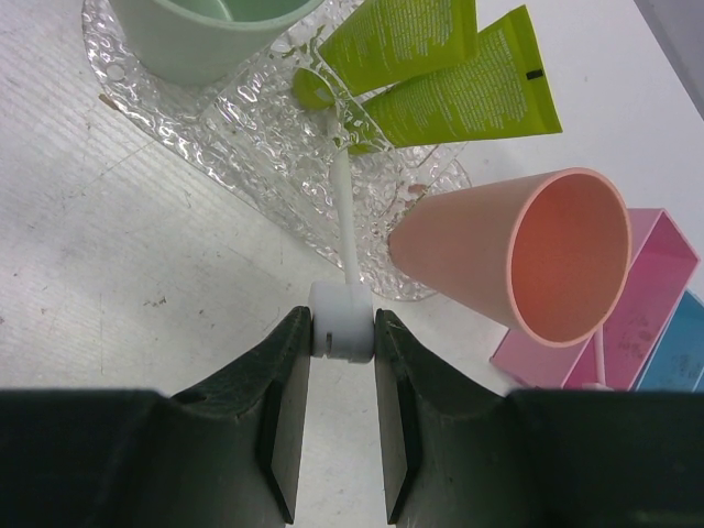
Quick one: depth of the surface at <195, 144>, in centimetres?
Approximately 25.1 centimetres.

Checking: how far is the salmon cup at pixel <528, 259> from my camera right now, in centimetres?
Approximately 27.3 centimetres.

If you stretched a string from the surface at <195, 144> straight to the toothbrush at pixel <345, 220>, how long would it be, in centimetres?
Approximately 12.2 centimetres.

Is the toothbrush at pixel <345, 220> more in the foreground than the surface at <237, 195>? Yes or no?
Yes.

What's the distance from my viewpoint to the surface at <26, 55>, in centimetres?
Approximately 21.4 centimetres.

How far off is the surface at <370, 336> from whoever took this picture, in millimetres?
Approximately 144 millimetres.

